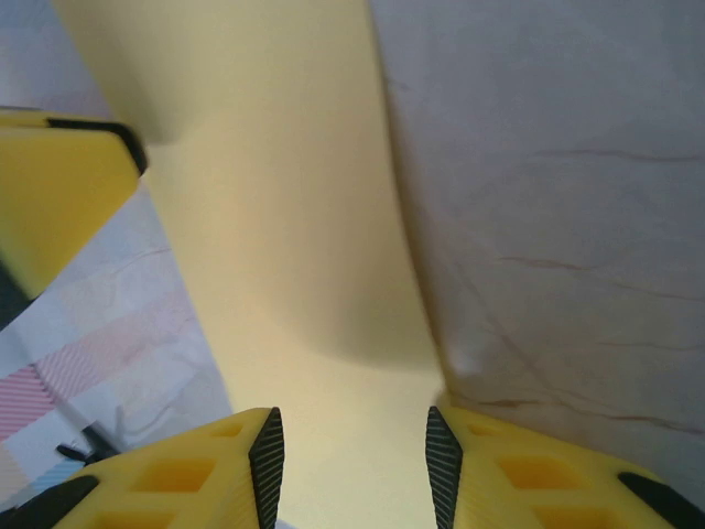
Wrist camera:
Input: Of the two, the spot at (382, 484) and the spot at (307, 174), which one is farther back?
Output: The spot at (382, 484).
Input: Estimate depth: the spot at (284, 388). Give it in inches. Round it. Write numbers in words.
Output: Five inches.
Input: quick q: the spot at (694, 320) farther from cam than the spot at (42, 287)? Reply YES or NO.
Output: NO.
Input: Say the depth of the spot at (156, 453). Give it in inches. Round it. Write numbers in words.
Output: Three inches.
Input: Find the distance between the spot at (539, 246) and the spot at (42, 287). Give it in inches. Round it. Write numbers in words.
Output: Four inches.
